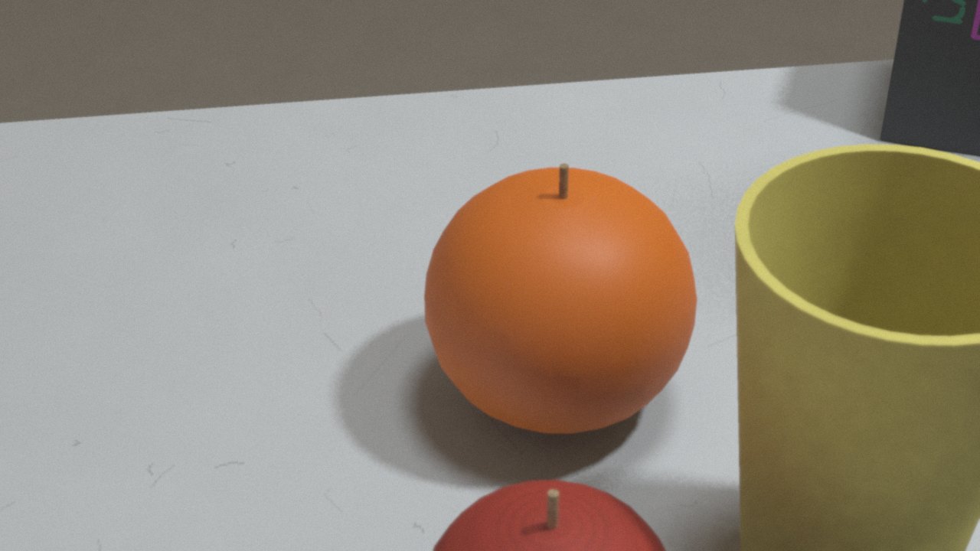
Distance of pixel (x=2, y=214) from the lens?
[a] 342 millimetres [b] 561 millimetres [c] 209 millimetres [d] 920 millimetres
[b]

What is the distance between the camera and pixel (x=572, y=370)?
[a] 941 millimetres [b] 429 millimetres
[b]

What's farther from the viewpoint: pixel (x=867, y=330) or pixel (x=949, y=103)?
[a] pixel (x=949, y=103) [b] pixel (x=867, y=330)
[a]

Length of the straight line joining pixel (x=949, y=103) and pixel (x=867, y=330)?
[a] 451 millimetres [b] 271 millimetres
[b]

